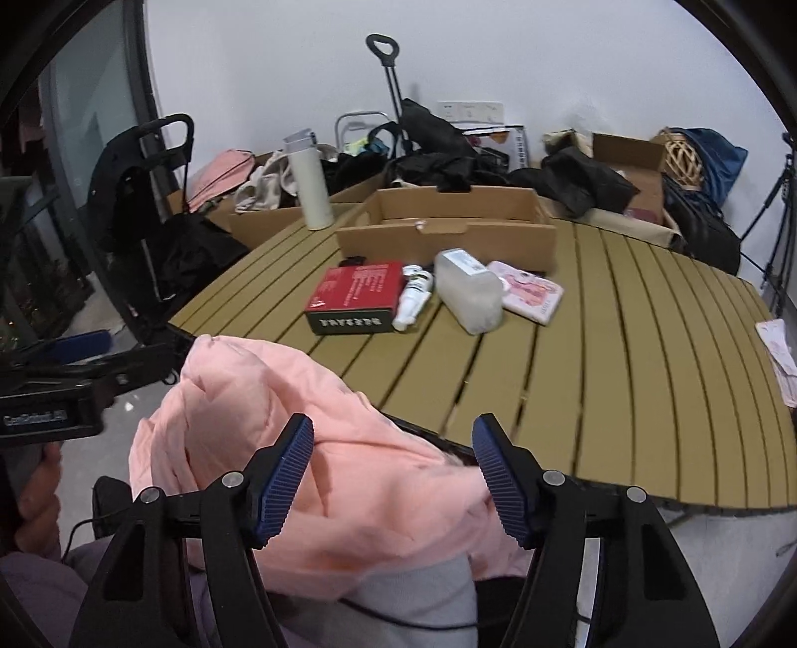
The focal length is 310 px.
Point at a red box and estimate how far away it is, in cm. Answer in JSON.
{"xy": [355, 298], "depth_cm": 34.4}
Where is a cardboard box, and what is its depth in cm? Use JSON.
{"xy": [388, 237], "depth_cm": 41.0}
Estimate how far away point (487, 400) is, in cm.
26.5
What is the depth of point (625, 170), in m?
0.511
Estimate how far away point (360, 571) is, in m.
0.147
